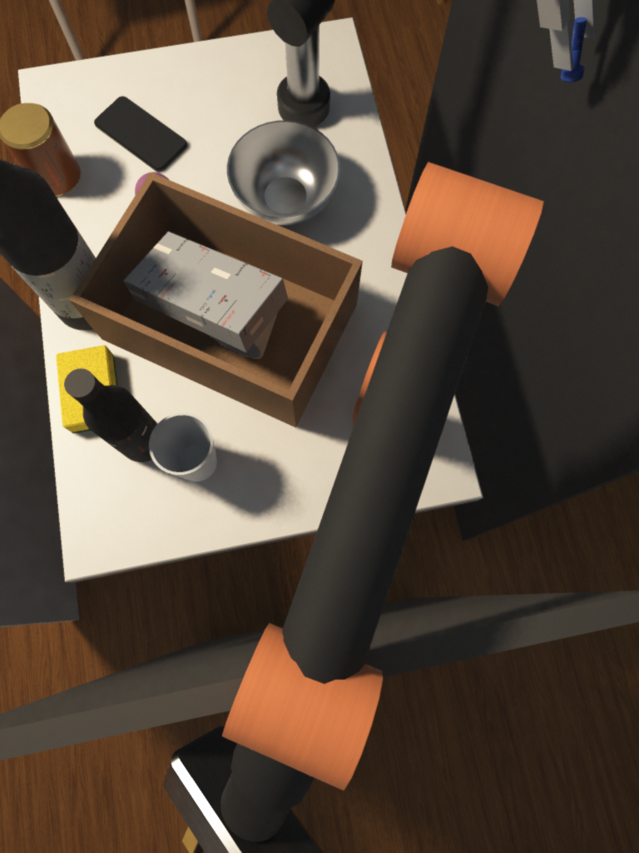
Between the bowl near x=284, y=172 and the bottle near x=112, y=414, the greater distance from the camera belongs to the bowl.
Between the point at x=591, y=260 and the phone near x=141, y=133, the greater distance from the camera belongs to the phone near x=141, y=133.
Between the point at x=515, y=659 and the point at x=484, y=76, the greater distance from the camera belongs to the point at x=515, y=659.
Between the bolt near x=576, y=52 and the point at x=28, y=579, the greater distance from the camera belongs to the point at x=28, y=579.
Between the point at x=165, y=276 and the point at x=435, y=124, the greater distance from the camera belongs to the point at x=435, y=124.
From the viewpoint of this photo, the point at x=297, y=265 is 85 centimetres away.
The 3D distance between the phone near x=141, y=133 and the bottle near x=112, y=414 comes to 52 centimetres.
